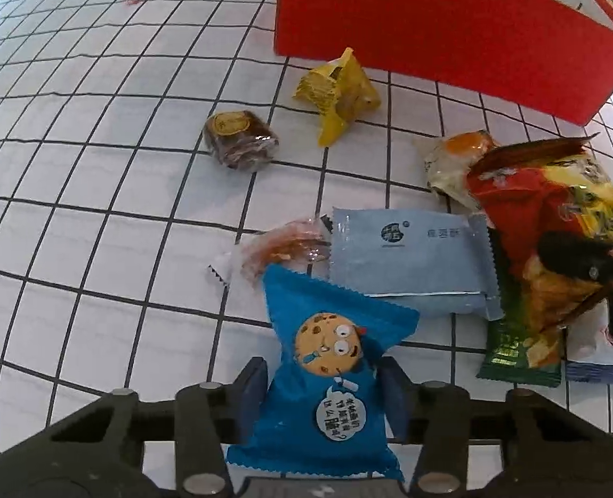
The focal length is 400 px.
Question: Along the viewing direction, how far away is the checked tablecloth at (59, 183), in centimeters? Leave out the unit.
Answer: 20.9

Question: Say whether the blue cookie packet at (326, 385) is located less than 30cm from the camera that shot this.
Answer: Yes

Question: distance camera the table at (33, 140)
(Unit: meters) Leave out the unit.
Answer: 0.224

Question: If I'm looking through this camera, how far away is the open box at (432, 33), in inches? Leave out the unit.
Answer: 9.5

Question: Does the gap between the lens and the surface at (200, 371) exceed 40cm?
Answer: No

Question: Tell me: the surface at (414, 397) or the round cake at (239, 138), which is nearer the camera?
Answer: surface at (414, 397)

